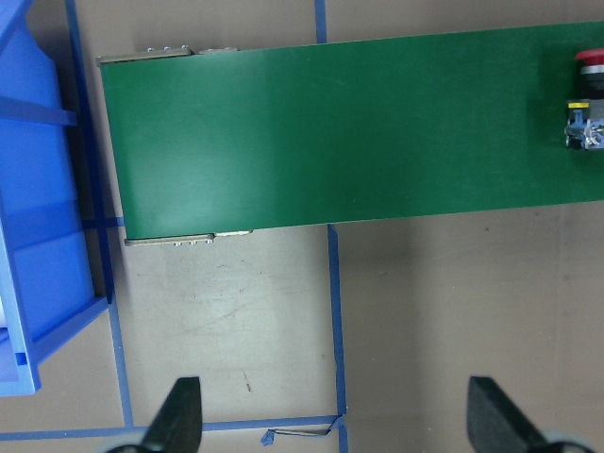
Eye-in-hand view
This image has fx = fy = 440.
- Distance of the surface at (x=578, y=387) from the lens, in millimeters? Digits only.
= 481
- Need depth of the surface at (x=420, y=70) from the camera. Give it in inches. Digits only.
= 14.3
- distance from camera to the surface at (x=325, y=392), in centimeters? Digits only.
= 48.2
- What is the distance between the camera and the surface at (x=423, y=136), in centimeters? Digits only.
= 37.3
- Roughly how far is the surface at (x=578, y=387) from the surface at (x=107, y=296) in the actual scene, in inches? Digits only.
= 20.6
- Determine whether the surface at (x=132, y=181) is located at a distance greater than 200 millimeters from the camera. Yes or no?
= yes
